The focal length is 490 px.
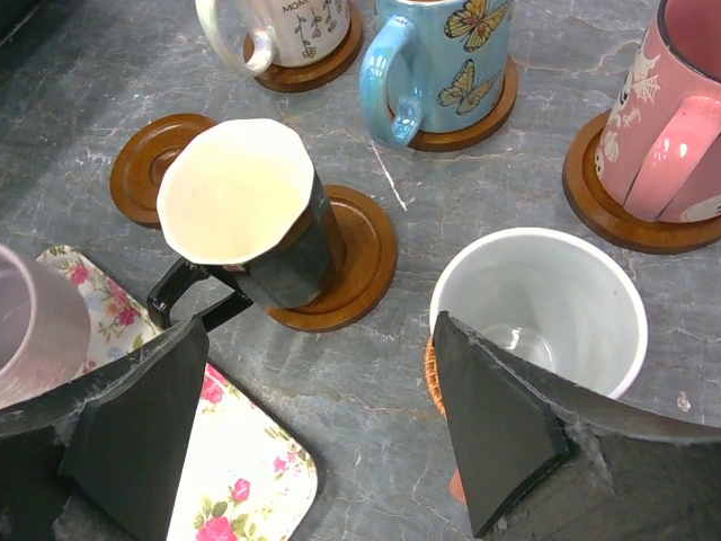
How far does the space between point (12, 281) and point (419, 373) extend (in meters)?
0.260

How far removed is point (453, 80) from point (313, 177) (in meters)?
0.134

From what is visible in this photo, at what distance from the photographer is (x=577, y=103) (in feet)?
1.203

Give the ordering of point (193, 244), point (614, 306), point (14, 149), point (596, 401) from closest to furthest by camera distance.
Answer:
point (596, 401)
point (614, 306)
point (193, 244)
point (14, 149)

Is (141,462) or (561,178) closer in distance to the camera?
(141,462)

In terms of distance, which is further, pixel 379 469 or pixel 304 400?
pixel 304 400

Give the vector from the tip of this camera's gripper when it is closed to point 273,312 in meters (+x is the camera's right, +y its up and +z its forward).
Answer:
(-0.047, -0.012, 0.181)

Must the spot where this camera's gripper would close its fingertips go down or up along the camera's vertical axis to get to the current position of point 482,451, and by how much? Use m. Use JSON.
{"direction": "down", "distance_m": 0.021}

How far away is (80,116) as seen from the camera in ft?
1.504

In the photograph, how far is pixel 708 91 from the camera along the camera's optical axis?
0.216m

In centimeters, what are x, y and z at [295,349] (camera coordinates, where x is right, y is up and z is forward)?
(-4.4, -5.4, 32.8)

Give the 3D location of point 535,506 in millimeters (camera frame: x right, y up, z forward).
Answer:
(28, -38, 81)

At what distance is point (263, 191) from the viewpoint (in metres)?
0.241

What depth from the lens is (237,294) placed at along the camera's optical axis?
29.4 centimetres

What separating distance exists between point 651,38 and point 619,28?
0.594 feet

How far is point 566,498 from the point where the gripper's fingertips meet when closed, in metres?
0.090

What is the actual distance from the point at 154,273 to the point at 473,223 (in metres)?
0.244

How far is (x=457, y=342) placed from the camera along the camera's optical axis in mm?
125

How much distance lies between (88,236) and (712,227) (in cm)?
45.0

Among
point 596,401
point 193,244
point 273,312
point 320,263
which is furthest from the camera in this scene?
point 273,312

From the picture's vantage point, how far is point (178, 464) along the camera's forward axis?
116 millimetres

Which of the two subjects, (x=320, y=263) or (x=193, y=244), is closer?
(x=193, y=244)

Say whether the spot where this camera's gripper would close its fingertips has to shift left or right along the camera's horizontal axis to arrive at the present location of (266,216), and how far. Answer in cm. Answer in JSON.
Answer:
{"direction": "left", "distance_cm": 3.3}

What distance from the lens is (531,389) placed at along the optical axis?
3.54 inches

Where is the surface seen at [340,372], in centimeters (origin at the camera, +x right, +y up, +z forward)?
(-1.3, -6.7, 31.7)

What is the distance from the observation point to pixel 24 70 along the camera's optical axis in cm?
50.3

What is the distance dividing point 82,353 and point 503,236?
260 mm
